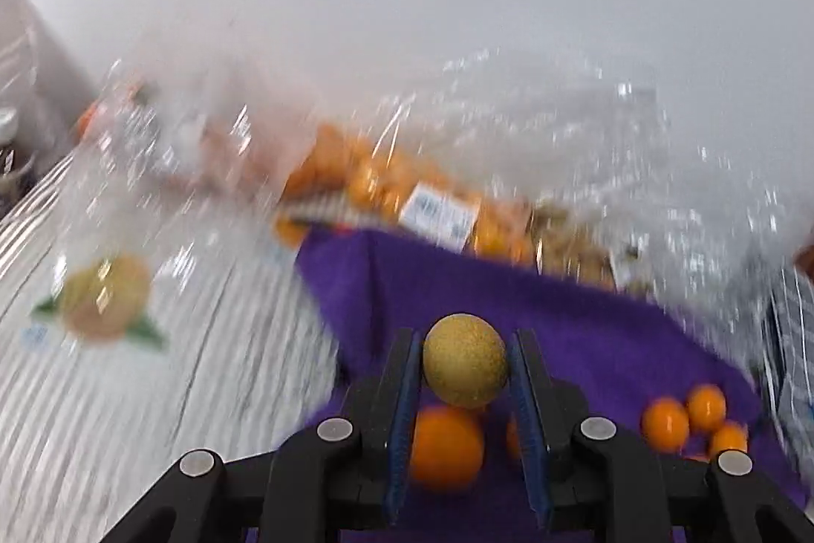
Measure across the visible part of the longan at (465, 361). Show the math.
True span ~ 2.6 cm
Edges: (465, 313), (465, 409)
Apparent span = 409 - 313 = 96 px
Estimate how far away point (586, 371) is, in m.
0.315
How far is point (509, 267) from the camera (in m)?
0.332
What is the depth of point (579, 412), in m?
0.084
